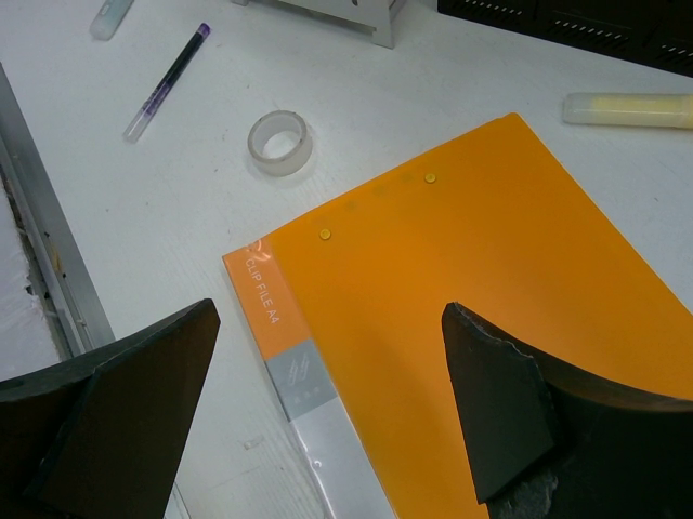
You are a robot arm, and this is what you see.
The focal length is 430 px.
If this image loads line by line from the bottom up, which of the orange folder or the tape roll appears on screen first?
the orange folder
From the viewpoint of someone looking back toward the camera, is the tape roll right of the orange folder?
yes
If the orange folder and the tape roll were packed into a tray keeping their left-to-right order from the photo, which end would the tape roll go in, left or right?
left
